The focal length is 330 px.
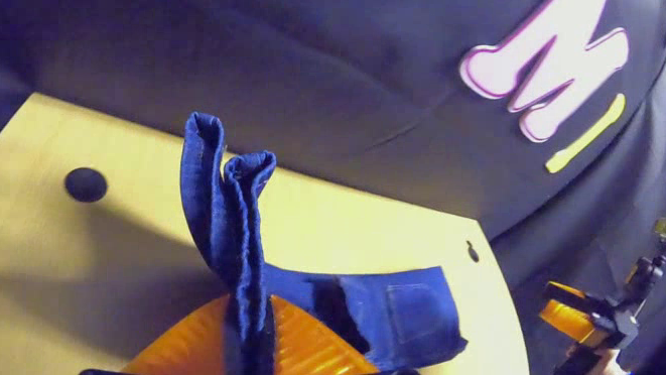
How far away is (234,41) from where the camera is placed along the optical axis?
21.3 centimetres

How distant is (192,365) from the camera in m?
0.083

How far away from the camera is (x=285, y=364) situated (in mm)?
95

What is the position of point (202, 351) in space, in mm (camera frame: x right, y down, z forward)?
(-41, 67, 93)

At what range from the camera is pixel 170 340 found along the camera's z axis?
96 millimetres

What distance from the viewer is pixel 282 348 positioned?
0.105 m

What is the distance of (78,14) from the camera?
0.486 ft

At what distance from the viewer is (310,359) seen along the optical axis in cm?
10.0

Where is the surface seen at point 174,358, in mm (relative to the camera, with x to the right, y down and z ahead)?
(-47, 68, 85)

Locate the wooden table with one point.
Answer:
(31, 286)

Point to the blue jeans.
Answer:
[393,316]

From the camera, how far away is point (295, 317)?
130mm
